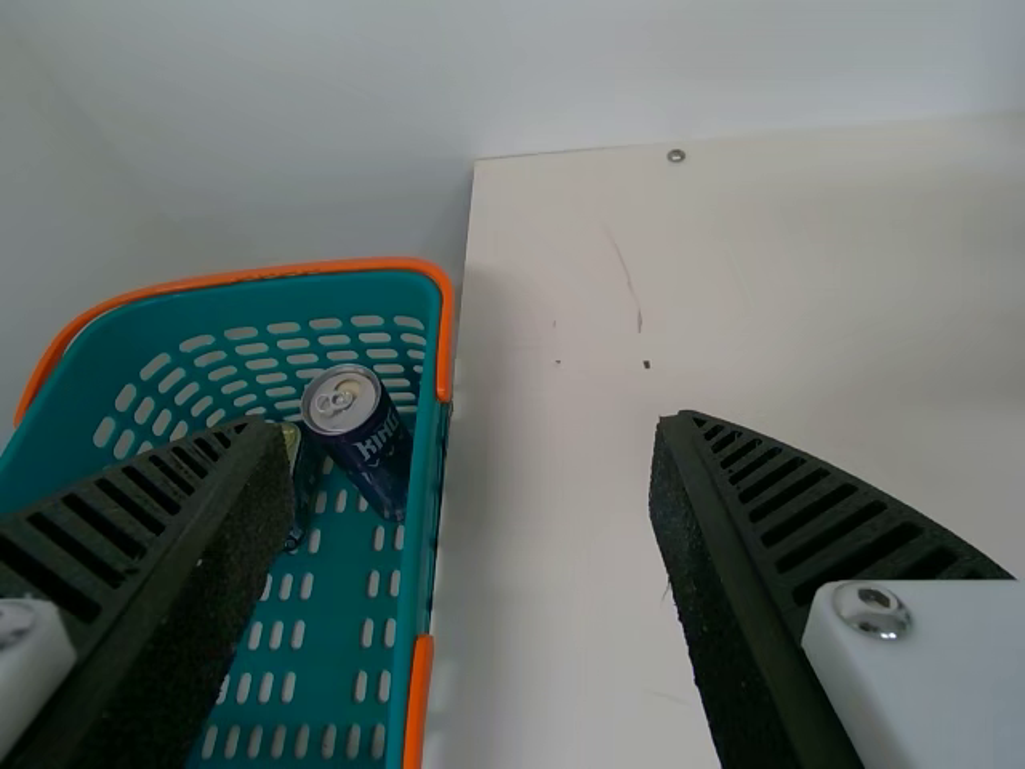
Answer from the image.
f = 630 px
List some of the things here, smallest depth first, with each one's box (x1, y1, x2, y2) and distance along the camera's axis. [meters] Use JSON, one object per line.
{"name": "dark blue can", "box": [301, 364, 413, 522], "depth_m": 0.407}
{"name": "teal plastic basket", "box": [0, 260, 452, 769], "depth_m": 0.470}

